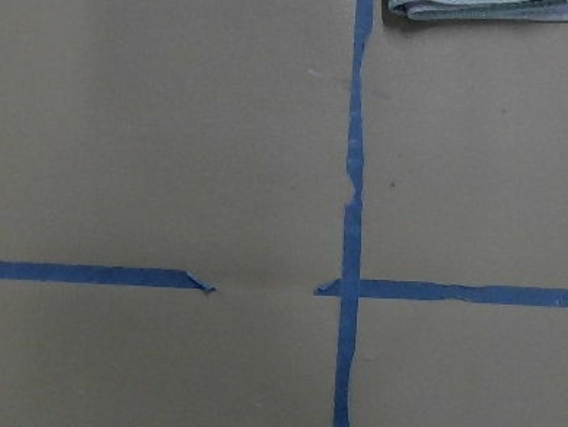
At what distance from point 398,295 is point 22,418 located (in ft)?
0.70

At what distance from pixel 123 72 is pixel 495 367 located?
0.859ft

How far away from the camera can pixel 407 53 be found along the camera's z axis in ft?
1.22

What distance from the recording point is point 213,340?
1.221 feet

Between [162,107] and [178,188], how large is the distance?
4.7 centimetres

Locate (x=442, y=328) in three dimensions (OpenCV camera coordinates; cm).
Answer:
(8.5, 6.2, 36.4)

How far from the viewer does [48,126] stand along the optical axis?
38.3cm

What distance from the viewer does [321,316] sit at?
369mm

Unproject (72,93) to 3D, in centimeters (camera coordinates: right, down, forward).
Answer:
(-11.9, -6.7, 38.3)

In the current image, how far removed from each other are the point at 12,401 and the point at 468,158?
0.28m

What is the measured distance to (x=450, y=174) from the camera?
36.6 cm

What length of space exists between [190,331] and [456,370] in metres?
0.14

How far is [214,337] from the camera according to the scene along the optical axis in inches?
14.66

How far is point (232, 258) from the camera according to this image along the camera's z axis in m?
0.37

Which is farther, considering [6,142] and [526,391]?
[6,142]

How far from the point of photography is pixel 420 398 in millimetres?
364

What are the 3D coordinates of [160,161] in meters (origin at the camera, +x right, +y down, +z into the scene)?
(-0.068, -0.029, 0.378)

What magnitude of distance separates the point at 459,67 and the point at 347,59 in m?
0.06

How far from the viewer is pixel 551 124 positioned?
0.36 m
